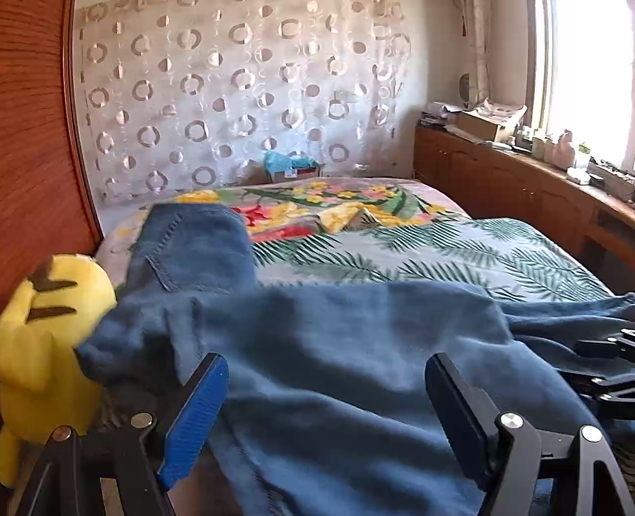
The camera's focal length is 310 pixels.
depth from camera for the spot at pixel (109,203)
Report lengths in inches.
The distance from the camera to the spot at pixel (109,203) is 70.5 in.

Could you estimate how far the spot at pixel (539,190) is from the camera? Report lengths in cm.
From the viewpoint of this photo, the spot at pixel (539,190) is 123.4 cm away.

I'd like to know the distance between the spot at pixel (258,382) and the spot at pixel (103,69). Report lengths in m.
From the spot at pixel (258,382) to the spot at pixel (103,69) it is 2.190 m.

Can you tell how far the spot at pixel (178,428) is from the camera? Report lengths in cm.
Measured from the camera, the spot at pixel (178,428) is 6.9 cm away.

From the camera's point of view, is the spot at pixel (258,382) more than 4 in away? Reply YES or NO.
YES.

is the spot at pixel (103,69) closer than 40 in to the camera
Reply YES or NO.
NO.

